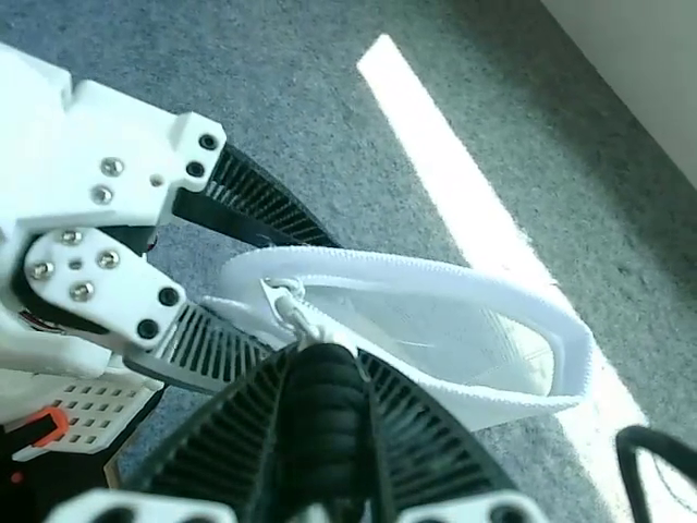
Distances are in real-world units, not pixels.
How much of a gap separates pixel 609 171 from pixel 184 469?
1.621 feet

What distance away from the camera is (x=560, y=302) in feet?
1.32

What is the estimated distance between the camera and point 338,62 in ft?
1.56

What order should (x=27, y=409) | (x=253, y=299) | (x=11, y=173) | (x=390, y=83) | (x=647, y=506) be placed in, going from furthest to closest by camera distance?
(x=390, y=83) → (x=647, y=506) → (x=27, y=409) → (x=253, y=299) → (x=11, y=173)

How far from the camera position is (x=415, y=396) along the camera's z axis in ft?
0.34

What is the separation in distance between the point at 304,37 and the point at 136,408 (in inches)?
14.34

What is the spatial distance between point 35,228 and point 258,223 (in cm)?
6.4

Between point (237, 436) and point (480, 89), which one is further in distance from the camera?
point (480, 89)

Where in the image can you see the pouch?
(457, 326)

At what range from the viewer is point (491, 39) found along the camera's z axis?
528 mm

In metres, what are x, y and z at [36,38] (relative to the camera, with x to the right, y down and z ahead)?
(-0.282, -0.194, 0.424)

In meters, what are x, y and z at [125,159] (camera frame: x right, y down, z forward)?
(-0.065, -0.028, 0.135)

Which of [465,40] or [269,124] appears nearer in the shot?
[269,124]

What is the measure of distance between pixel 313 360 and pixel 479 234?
32.9 centimetres

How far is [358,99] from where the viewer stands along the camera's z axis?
45.9cm

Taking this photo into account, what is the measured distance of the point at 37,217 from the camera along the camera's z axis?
0.398 feet

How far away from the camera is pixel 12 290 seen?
0.12 meters

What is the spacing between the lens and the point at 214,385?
5.58 inches
